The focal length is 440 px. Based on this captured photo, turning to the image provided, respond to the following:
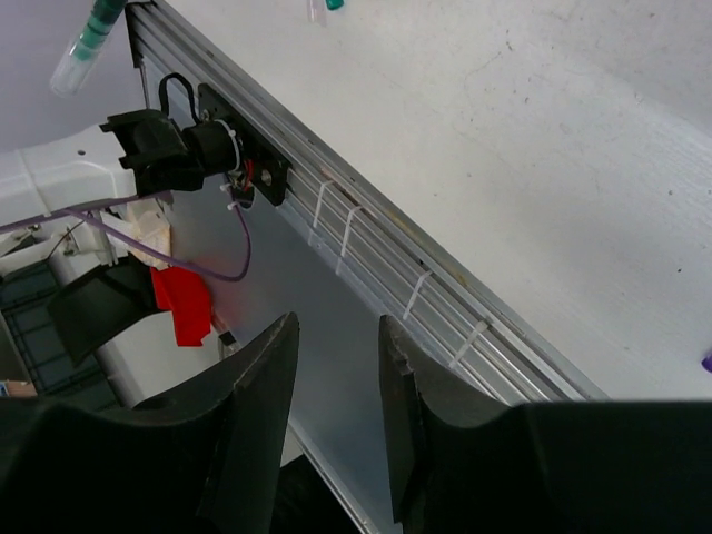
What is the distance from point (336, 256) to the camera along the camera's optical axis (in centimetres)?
48.9

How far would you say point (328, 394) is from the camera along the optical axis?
656mm

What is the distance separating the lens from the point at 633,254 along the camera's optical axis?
25.1 centimetres

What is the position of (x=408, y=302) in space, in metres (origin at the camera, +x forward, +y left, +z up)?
(0.430, -0.052, -0.028)

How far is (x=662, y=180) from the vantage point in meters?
0.226

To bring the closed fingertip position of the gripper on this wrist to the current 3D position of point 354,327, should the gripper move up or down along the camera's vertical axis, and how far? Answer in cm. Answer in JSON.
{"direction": "down", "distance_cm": 4.8}

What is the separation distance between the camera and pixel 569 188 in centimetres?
26.5

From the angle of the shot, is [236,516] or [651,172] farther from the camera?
[651,172]

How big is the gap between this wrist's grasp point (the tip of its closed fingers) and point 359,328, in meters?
0.369

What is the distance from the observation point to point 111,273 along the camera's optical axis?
6.299 feet

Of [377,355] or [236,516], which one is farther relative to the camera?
[377,355]

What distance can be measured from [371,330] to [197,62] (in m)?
0.422

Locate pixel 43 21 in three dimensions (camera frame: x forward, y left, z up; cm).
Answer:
(59.9, 43.4, 35.0)

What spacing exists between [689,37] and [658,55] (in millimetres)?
13

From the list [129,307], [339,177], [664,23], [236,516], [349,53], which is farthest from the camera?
[129,307]

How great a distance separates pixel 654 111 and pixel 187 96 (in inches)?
23.56

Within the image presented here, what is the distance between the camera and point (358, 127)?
1.265 ft

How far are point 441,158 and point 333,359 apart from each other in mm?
351

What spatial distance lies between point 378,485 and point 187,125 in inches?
24.44

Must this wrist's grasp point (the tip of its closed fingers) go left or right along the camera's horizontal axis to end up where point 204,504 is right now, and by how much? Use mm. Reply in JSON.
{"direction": "left", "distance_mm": 17}

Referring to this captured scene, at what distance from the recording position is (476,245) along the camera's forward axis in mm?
336

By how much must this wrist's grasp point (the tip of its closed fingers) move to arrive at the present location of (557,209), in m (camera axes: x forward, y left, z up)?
(0.126, -0.135, 0.057)

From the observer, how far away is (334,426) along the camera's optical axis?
0.690 metres

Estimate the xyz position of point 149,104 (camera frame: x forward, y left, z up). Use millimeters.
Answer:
(765, 366, 300)

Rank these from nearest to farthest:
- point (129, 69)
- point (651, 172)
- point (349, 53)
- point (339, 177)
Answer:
point (651, 172) → point (349, 53) → point (339, 177) → point (129, 69)

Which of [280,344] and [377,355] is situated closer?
[280,344]

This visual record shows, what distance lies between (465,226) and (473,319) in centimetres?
8.4
